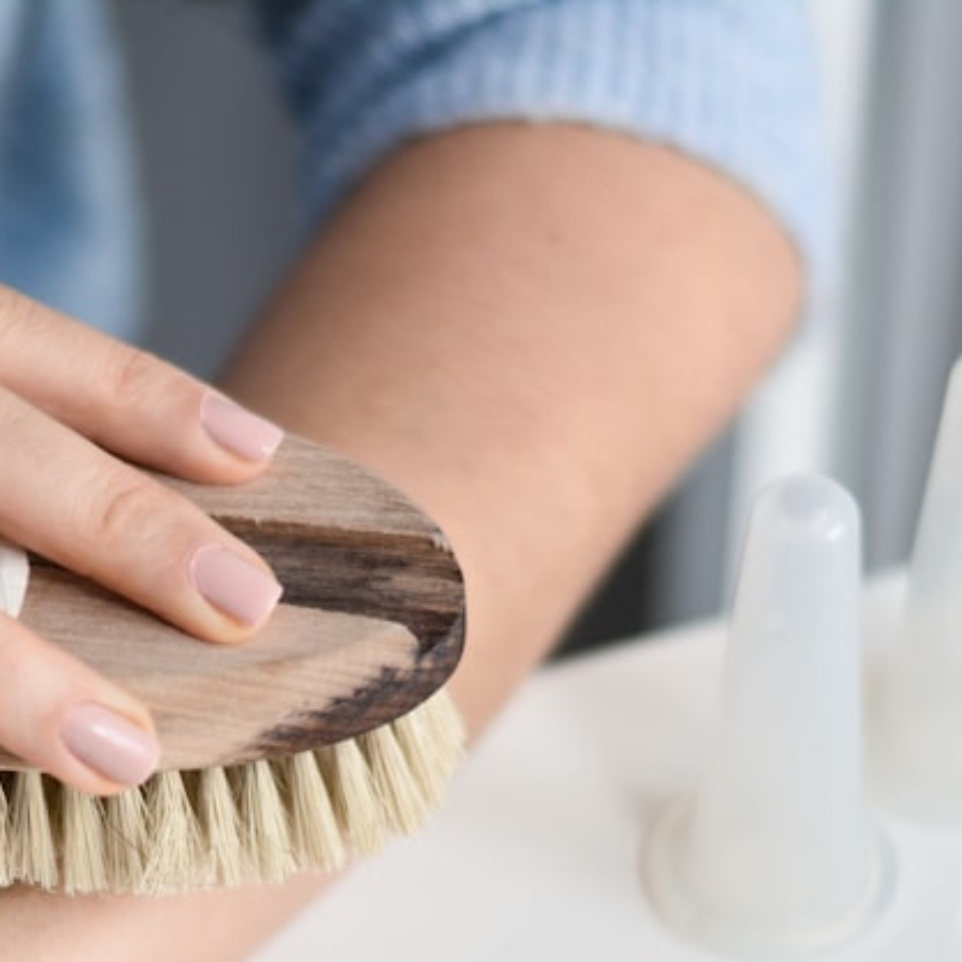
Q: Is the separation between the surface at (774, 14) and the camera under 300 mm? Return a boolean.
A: False
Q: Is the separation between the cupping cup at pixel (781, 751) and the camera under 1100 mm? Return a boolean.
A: True
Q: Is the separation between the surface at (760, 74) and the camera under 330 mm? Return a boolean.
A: False
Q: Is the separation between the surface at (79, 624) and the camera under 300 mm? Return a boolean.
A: False
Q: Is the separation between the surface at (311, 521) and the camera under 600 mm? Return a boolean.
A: True
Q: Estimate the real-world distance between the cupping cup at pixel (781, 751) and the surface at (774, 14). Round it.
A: ~7 in.
